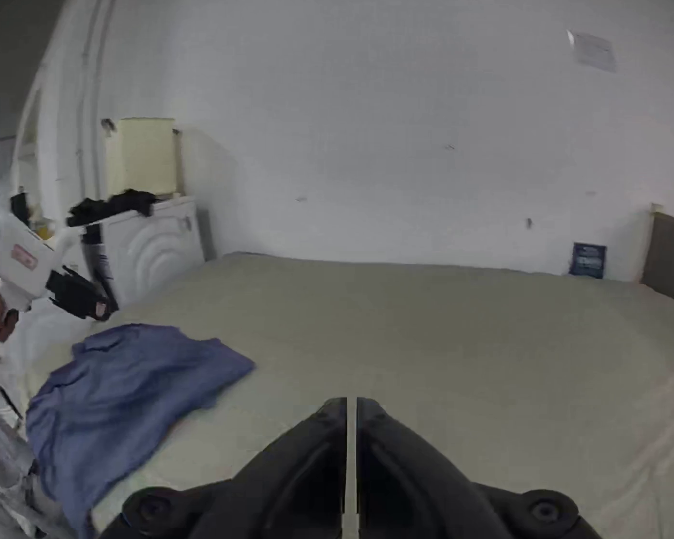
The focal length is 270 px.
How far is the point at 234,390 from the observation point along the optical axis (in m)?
0.445

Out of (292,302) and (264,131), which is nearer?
(292,302)

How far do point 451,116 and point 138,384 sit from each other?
4.122 ft

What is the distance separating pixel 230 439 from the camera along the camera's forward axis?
0.342 m

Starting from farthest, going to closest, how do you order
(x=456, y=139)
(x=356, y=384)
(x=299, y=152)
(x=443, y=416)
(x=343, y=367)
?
(x=299, y=152), (x=456, y=139), (x=343, y=367), (x=356, y=384), (x=443, y=416)

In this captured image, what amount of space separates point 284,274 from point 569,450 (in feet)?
3.236

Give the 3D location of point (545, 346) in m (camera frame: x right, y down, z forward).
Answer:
(0.452, 0.163, 0.461)

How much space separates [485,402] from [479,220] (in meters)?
0.789

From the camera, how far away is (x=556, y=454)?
23.6 centimetres

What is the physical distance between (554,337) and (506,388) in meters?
0.237

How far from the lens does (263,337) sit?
61.2cm

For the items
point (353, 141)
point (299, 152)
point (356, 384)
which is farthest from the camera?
point (299, 152)

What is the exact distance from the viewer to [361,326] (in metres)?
0.631

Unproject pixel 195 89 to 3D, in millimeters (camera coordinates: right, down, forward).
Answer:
(-830, -1048, 1235)

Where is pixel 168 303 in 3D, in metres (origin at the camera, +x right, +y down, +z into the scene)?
(-0.582, 0.110, 0.828)

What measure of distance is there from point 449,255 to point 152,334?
3.549ft

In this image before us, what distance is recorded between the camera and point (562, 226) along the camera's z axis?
2.715ft

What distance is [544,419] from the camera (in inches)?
11.81

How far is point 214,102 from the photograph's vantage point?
4.015ft

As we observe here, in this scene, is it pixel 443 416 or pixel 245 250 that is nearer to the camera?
pixel 443 416

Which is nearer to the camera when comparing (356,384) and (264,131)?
(356,384)

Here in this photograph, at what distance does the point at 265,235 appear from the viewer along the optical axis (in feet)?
4.455

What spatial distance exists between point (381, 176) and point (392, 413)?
0.911 metres
